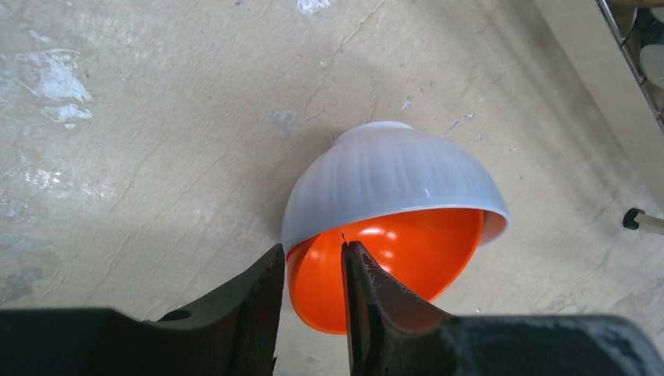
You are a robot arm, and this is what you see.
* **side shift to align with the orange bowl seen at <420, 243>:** Right by 6.0 cm
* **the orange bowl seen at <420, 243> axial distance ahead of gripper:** 3.5 cm
